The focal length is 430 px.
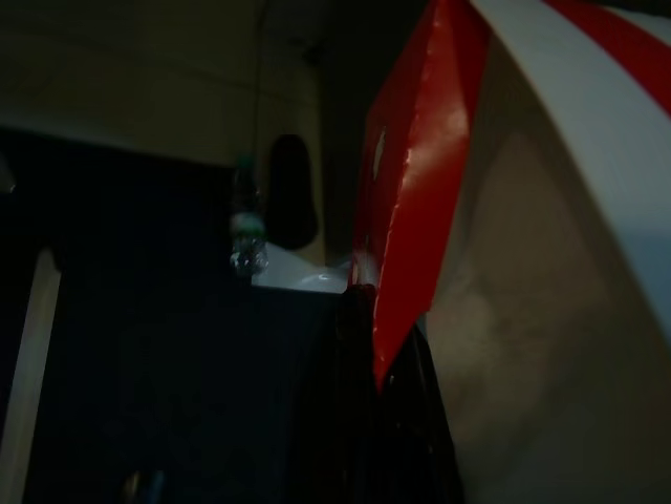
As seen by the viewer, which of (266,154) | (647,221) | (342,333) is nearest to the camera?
(647,221)

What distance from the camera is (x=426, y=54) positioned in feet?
0.232

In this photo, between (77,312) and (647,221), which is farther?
(77,312)

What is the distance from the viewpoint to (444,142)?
7.4 cm

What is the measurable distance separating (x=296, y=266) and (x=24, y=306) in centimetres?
38.2

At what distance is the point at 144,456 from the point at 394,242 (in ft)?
2.062

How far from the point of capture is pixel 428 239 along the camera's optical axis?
8.0cm

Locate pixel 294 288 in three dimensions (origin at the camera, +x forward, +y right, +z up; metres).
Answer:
(0.713, -0.074, -0.064)

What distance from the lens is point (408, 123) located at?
0.074 m

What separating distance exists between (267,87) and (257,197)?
240mm

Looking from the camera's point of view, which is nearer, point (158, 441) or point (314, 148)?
point (158, 441)

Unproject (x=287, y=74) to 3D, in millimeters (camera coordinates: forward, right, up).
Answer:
(836, -99, 343)

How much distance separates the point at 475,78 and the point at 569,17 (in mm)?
18

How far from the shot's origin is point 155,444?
0.581 metres

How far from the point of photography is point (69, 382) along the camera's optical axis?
55.9 centimetres

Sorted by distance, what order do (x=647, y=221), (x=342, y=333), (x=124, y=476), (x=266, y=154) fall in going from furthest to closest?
(x=266, y=154)
(x=124, y=476)
(x=342, y=333)
(x=647, y=221)

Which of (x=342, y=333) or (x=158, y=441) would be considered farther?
(x=158, y=441)

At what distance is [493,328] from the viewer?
8.3cm

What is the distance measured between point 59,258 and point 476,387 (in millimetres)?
654

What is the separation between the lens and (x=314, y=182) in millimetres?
779

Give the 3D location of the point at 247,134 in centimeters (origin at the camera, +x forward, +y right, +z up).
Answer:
(75.6, -16.0, 20.3)

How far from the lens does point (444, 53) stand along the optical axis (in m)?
0.071
